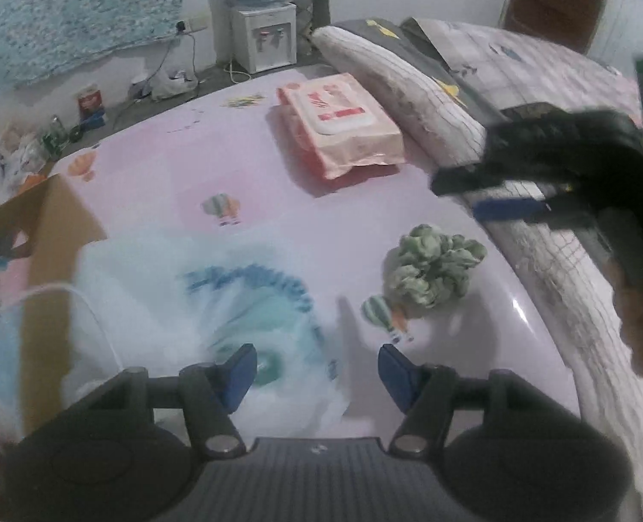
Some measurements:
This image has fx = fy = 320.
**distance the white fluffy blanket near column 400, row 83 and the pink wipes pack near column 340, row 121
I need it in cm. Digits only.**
10.0

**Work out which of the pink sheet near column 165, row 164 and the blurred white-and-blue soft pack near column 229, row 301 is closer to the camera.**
blurred white-and-blue soft pack

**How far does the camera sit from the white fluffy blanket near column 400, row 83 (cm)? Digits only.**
35.8

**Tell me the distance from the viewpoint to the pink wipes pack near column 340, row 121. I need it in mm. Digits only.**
356

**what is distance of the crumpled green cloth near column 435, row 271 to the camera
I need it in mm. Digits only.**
291

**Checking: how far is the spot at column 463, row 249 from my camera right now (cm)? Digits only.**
27.8

